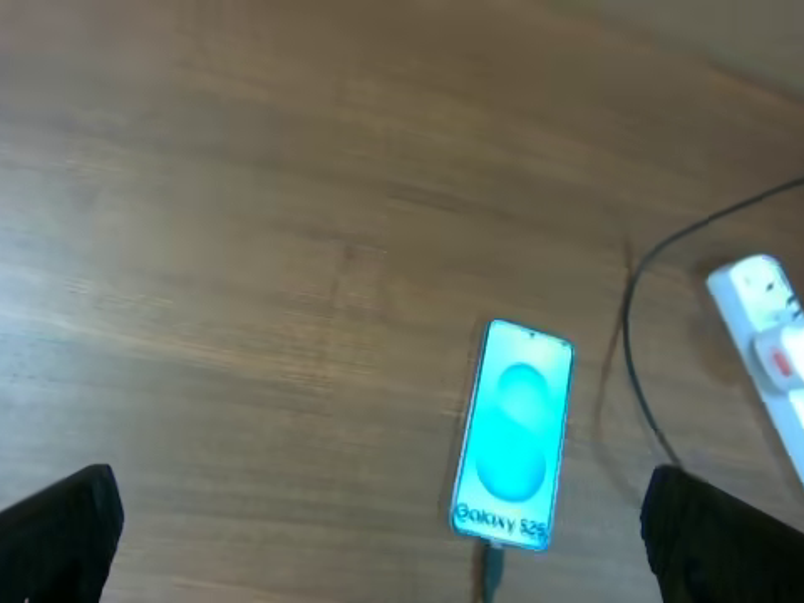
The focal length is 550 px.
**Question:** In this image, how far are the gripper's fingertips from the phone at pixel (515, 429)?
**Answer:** 29.4 cm

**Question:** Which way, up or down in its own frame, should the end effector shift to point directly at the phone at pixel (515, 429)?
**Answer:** down

